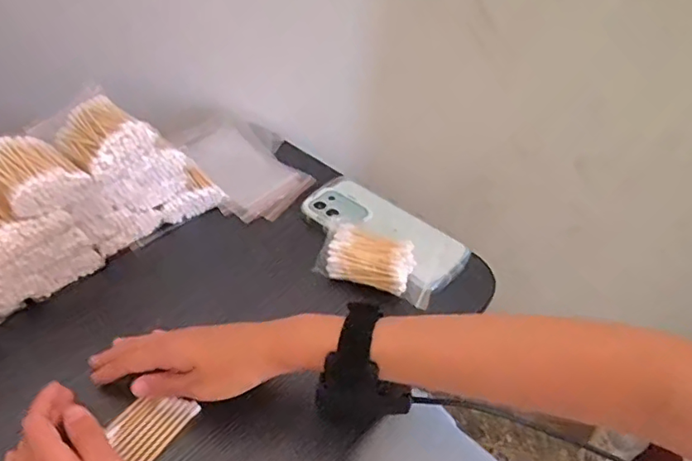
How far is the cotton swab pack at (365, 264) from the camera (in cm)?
49.7
